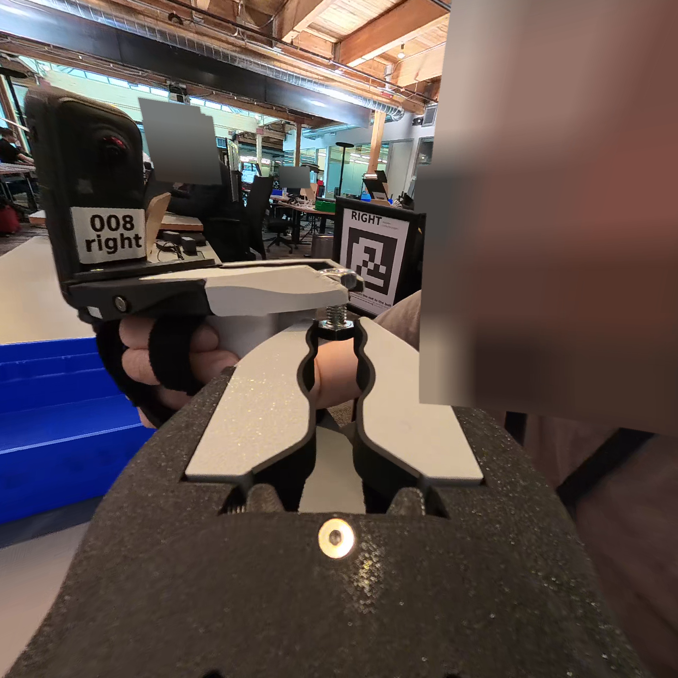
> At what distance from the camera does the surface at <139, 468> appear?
Roughly 64 millimetres.
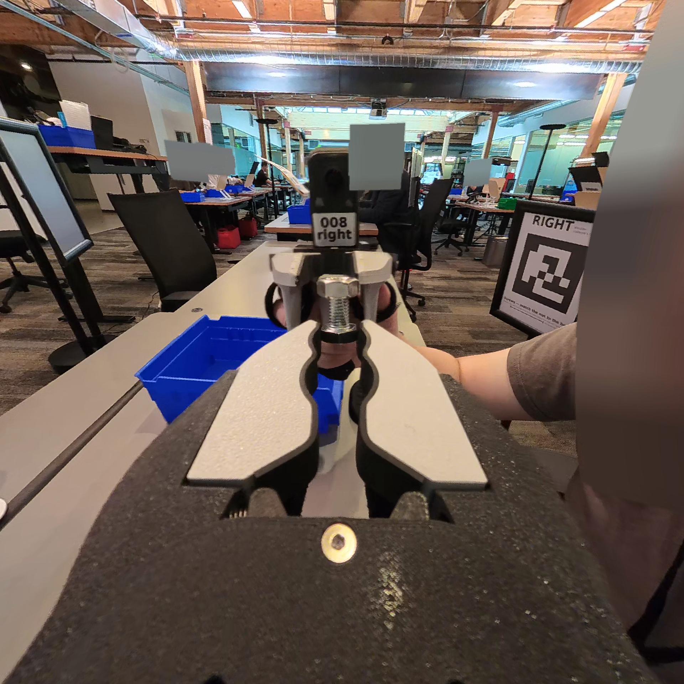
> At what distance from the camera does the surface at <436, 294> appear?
Roughly 3005 millimetres.
